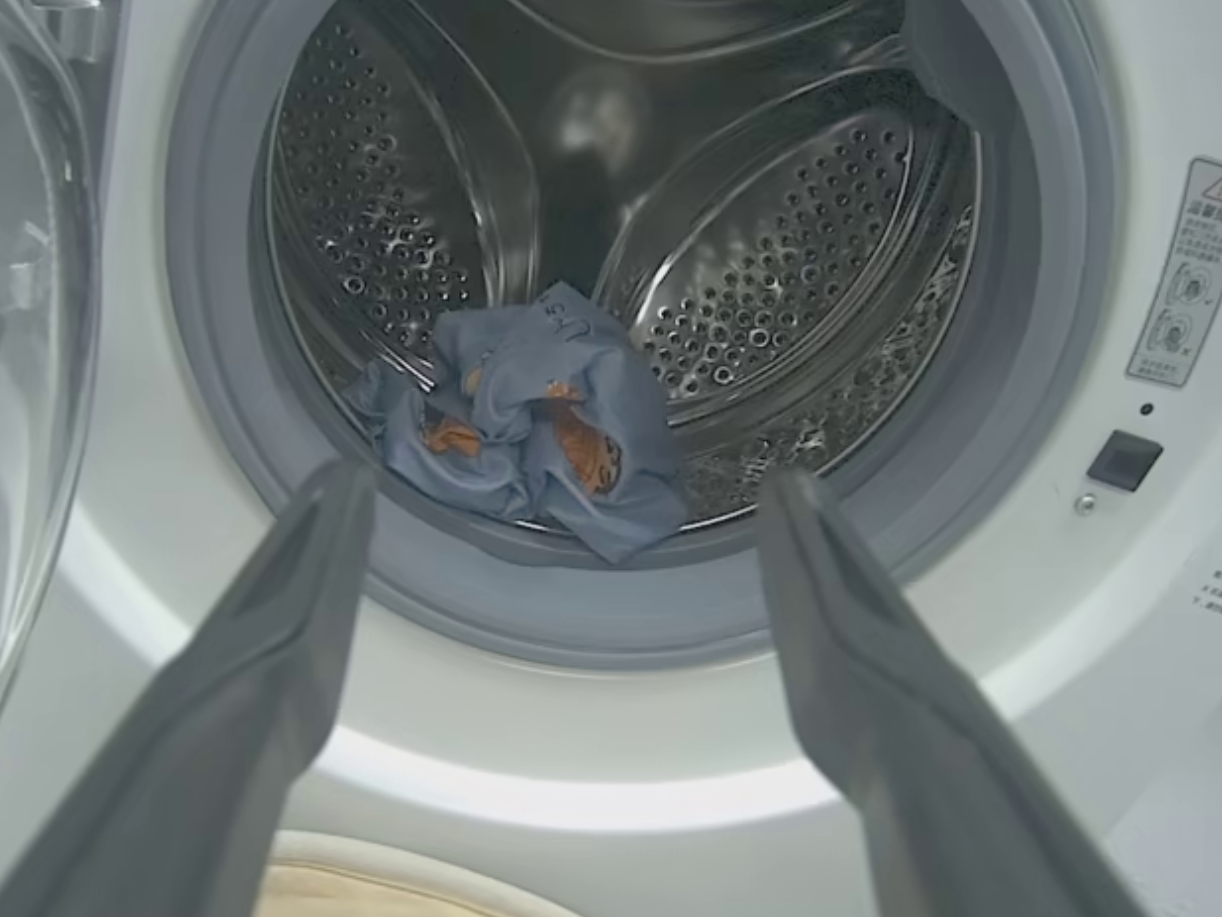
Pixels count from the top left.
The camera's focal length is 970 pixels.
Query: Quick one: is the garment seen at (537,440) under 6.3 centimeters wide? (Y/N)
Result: N.
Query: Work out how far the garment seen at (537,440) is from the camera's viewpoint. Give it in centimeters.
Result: 46.1
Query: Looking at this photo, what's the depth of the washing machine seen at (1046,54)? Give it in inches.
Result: 12.0
